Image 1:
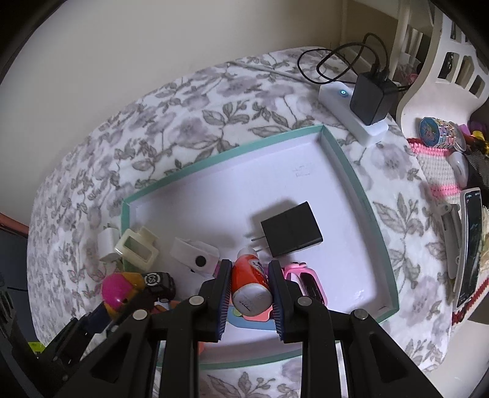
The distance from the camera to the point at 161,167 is 26.5 cm.
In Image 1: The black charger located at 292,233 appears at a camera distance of 17.2 cm.
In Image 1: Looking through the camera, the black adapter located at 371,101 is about 15.5 cm away.
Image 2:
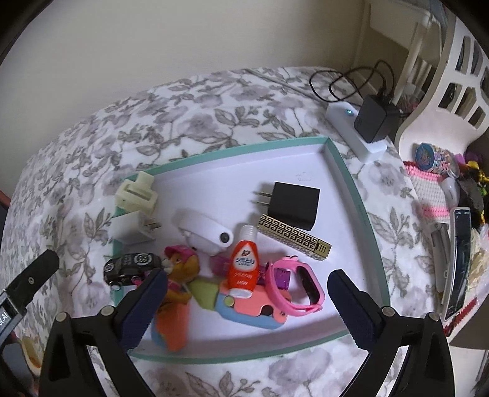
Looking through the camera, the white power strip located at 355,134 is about 24.3 cm away.
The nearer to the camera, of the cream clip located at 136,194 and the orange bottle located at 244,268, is the orange bottle.
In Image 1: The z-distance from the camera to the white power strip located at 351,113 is 20.1 cm.
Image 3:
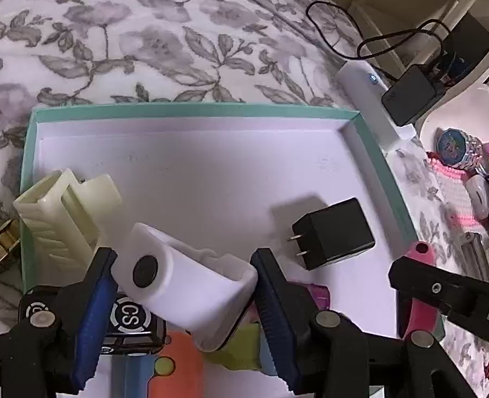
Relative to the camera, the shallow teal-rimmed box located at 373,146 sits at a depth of 30.7 cm.
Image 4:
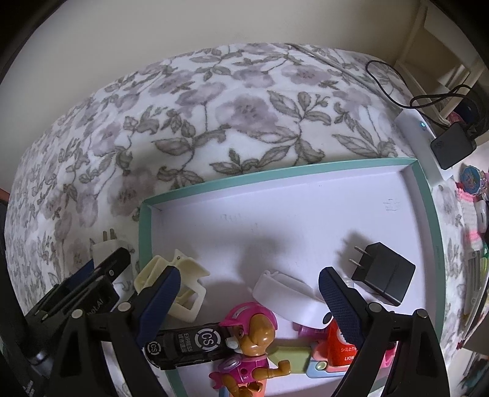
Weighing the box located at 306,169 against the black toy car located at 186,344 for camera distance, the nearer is the black toy car.
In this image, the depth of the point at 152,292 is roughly 7.8 cm.
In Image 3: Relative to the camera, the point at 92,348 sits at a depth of 7.6 cm.
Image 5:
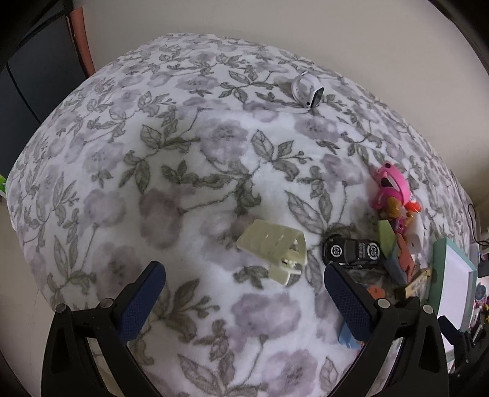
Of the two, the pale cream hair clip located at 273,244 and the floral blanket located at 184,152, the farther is the floral blanket.
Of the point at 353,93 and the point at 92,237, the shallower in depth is the point at 92,237.
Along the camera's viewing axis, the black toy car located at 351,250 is 15.9 cm out.
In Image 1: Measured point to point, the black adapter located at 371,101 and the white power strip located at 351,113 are 4.6 cm apart.
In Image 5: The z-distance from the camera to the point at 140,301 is 7.3 cm.
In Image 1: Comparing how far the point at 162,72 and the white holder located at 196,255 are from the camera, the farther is the point at 162,72.
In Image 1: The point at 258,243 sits 20.5 cm from the camera.
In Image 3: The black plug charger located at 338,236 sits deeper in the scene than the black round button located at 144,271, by 14.2 cm.
